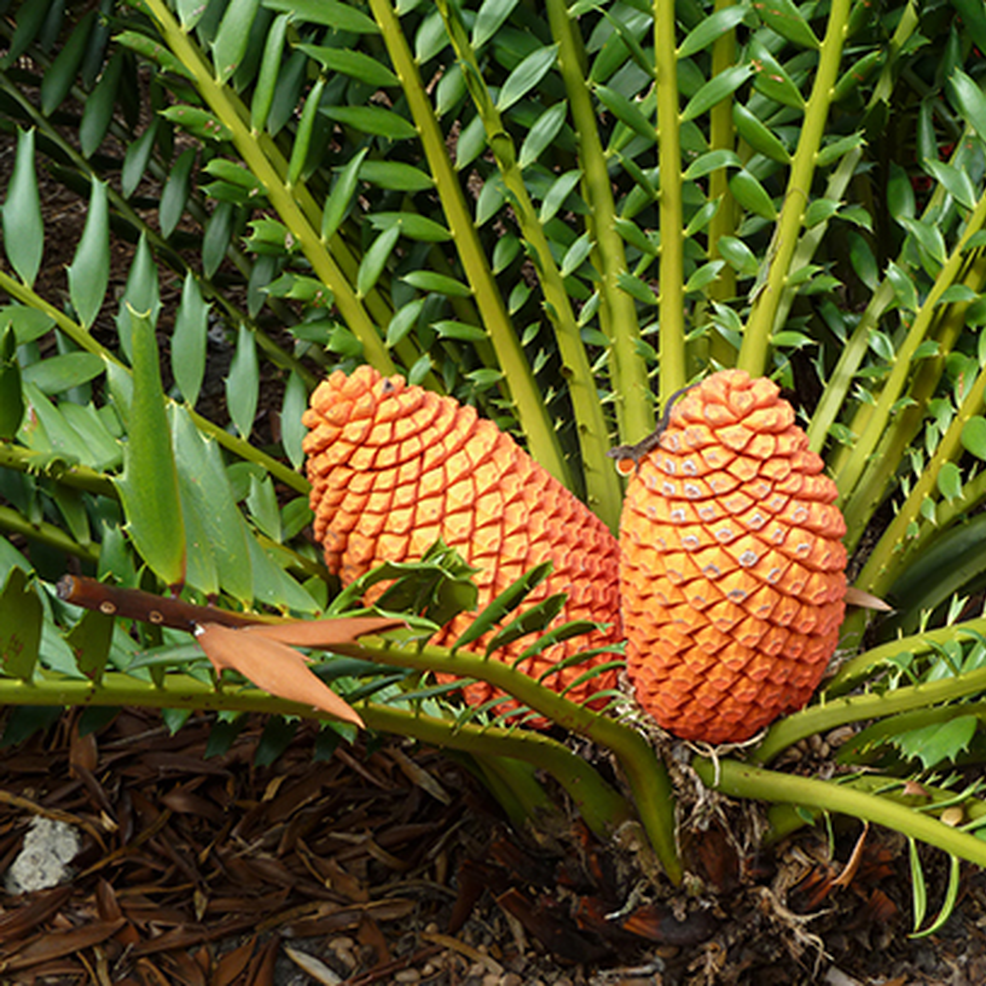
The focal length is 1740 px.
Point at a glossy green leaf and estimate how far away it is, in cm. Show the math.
Position in the image: (151, 465)
Endpoints: (138, 312), (165, 583)
Apparent size = sqrt((165 - 138)^2 + (583 - 312)^2) = 272 px
Real size: about 17.0 cm
Depth = focal length * real size / apparent size = 1740 * 17.0 / 272 = 108.8 cm
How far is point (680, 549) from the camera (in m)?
1.534
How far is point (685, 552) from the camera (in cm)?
153.4
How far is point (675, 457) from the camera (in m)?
1.536
